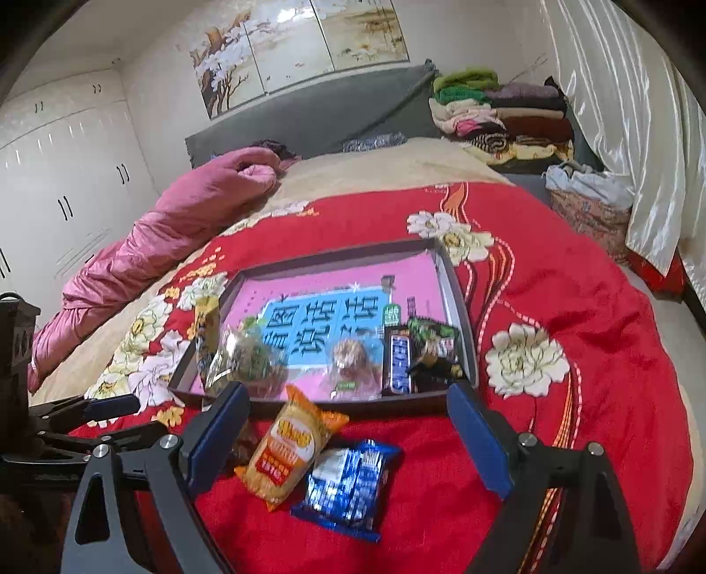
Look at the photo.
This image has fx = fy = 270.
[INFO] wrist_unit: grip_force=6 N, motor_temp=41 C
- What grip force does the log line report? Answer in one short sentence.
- The grip force is 6 N.
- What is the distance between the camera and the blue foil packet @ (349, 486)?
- 0.15 m
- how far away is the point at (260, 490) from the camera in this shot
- 0.16 m
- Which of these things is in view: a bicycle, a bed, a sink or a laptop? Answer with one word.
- Bed
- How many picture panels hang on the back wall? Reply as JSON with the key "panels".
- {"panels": 3}
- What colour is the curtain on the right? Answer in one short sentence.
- The curtain is white.
